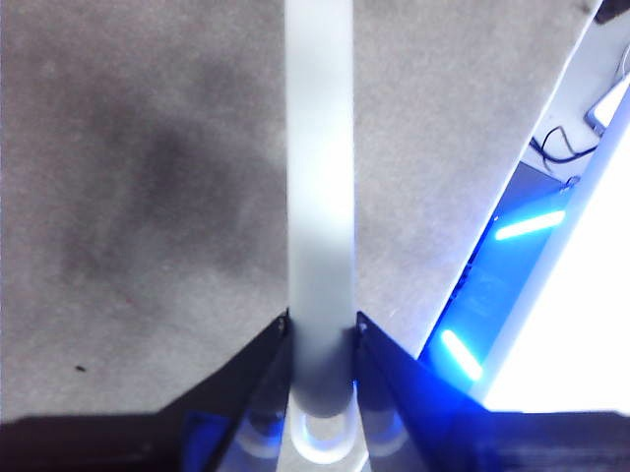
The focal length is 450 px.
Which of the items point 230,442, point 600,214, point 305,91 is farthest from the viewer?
point 600,214

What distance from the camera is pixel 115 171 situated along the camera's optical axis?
9.17 inches

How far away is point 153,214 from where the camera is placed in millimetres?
232

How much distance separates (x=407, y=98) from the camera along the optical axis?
23.3 centimetres

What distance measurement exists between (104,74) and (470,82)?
0.190 m

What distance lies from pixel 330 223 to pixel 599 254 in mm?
180

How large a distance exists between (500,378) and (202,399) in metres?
0.185

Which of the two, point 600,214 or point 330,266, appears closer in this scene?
point 330,266

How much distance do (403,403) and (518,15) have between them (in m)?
0.227

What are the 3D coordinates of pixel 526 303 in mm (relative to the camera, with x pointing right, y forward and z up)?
(105, 231, -34)

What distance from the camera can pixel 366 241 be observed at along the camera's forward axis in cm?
23.0

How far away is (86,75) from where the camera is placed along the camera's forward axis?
235 millimetres

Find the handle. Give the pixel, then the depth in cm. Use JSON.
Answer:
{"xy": [320, 197], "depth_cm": 11.1}

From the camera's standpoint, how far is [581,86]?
1149mm

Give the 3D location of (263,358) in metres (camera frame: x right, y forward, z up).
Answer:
(-0.013, 0.100, -0.027)

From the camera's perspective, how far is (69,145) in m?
0.234

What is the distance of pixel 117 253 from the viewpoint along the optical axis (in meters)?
0.231

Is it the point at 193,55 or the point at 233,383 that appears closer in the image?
the point at 233,383
